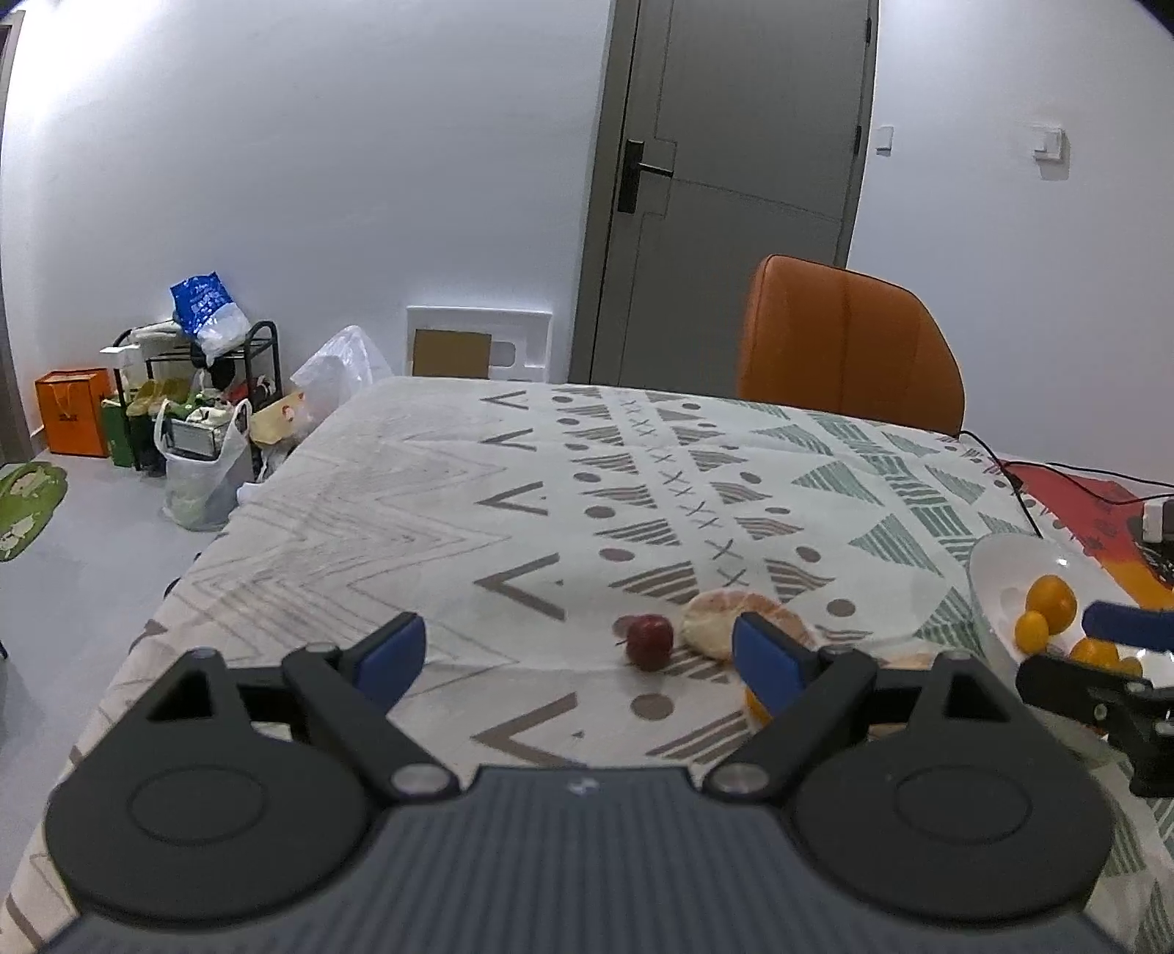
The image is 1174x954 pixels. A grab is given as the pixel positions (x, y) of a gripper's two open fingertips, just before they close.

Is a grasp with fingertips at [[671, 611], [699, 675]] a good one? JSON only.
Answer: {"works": false, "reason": "slips"}

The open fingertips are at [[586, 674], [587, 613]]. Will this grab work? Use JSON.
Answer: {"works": false, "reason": "misses"}

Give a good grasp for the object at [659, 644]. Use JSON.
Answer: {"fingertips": [[605, 646], [691, 649]]}

